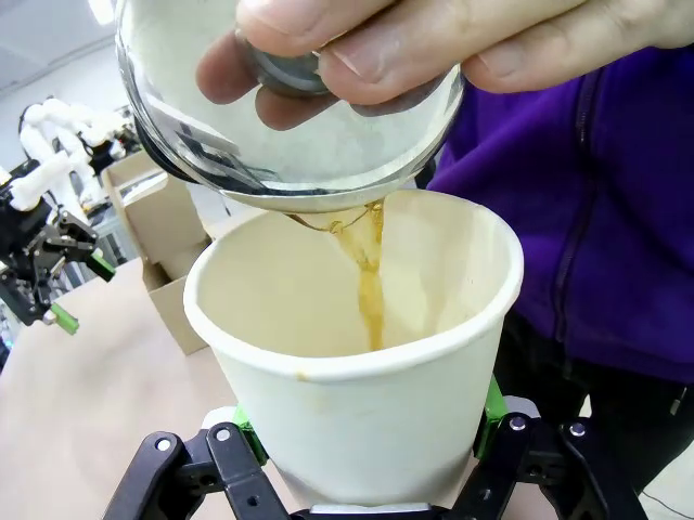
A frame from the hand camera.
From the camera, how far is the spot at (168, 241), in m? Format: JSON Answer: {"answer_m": 0.458}
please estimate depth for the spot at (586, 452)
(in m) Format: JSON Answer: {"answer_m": 0.078}
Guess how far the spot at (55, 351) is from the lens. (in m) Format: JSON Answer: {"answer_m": 0.501}
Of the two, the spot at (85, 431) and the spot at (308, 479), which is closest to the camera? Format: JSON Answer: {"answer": "spot at (308, 479)"}
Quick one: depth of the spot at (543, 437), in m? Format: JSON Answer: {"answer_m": 0.091}
